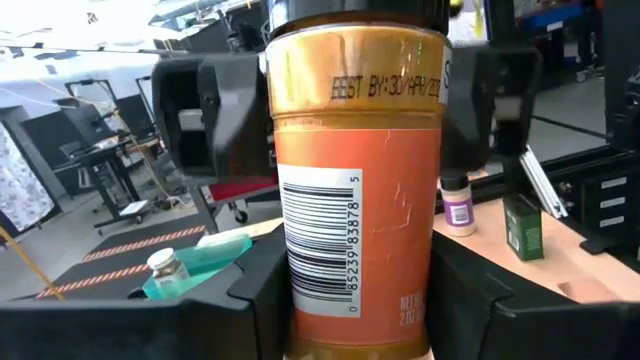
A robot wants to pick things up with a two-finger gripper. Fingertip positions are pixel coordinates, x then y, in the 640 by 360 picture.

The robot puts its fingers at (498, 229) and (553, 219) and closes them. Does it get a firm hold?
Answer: Yes

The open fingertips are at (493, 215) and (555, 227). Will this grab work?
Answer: Yes

